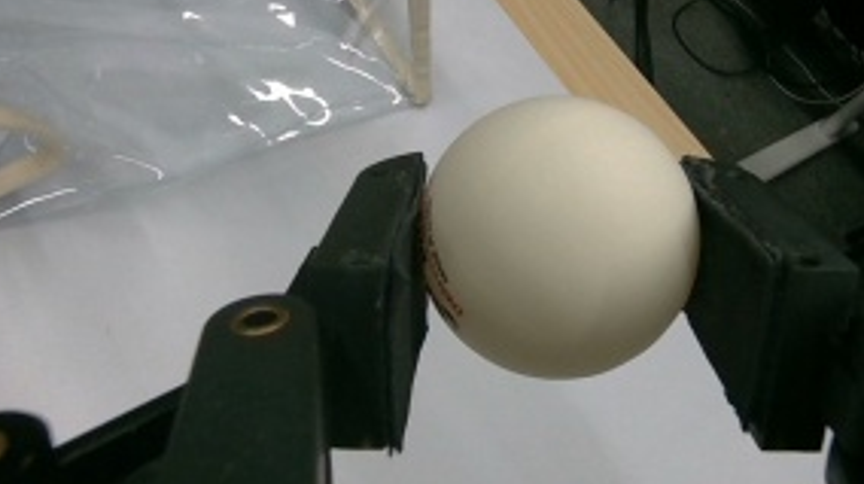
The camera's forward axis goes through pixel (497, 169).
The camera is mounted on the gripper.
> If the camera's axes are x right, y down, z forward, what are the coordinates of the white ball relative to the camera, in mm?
(8, 6, 84)
